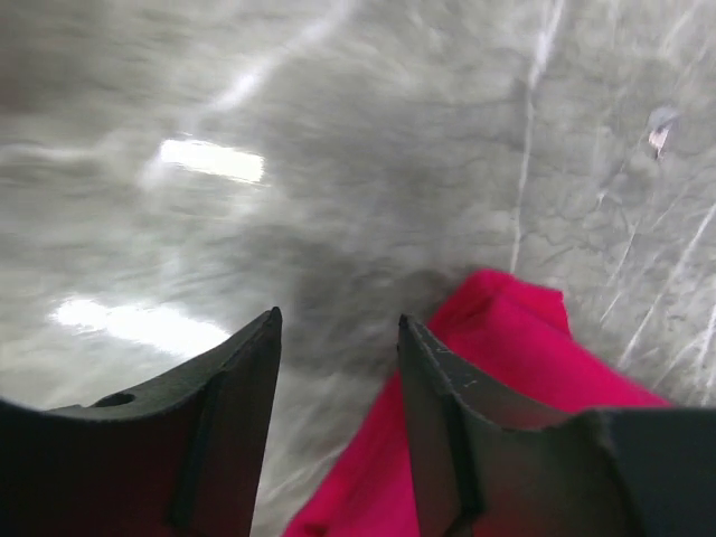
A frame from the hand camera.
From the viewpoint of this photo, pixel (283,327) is 0.168 meters away.
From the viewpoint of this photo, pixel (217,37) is 0.143 meters away.
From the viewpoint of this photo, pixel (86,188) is 0.149 meters away.
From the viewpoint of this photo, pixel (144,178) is 0.150 meters away.
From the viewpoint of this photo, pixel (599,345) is 0.187 meters away.
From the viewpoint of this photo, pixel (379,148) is 0.158 meters away.
